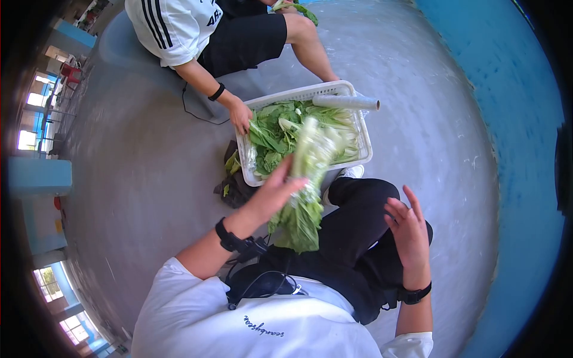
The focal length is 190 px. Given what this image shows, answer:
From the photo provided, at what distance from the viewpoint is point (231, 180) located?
96.9 centimetres

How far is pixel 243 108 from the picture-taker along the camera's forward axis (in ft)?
2.13

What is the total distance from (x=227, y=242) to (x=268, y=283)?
142 millimetres

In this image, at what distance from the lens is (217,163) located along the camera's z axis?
1035 mm

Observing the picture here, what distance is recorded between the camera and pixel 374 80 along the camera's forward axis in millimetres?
972

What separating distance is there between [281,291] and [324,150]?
0.31 m

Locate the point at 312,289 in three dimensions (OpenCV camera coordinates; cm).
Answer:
(5.4, 27.4, 35.8)

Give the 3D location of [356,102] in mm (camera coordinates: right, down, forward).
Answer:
(259, -259, 641)

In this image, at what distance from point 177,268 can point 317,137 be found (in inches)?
14.40

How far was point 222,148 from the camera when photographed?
1050 millimetres

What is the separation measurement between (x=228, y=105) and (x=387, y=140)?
853 millimetres

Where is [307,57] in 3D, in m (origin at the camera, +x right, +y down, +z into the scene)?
(0.074, -0.468, 0.659)

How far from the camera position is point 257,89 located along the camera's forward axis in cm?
87.4

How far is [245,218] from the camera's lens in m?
0.31

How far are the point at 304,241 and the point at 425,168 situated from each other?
3.328ft

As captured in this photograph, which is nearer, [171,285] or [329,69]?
[171,285]

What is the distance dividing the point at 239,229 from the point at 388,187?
425 mm

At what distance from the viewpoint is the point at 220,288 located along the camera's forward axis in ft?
0.88

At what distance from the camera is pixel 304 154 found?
30.6 cm
